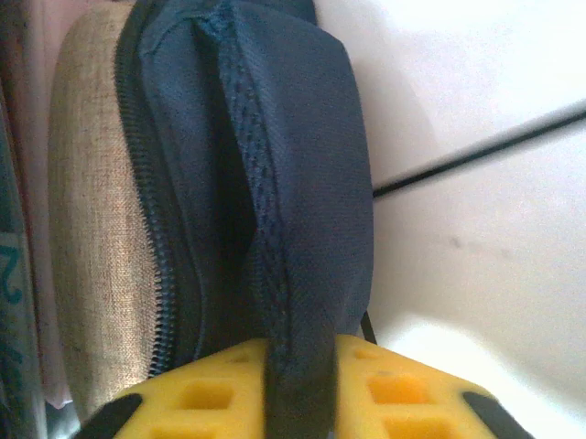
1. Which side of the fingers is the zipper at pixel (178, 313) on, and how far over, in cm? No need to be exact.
Maybe 3 cm to the left.
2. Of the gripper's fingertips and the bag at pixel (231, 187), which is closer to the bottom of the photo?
The gripper's fingertips are nearer the bottom of the photo than the bag at pixel (231, 187).
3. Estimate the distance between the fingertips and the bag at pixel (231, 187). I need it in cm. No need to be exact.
About 5 cm straight-line.
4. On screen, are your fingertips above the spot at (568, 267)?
No.
